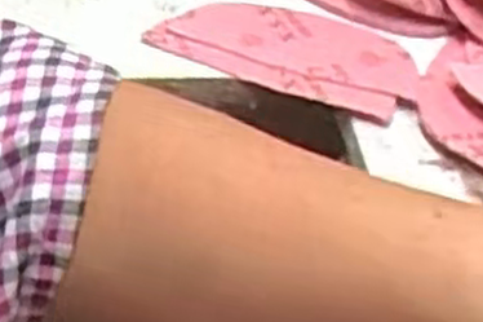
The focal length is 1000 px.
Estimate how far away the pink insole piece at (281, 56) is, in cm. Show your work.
Edge pixels: (157, 24), (415, 99)
True size: about 14.8 cm
Size in pixels = sqrt((415 - 157)^2 + (99 - 24)^2) = 269 px
Depth = focal length * true size / size in pixels = 1000 * 14.8 / 269 = 55.0 cm
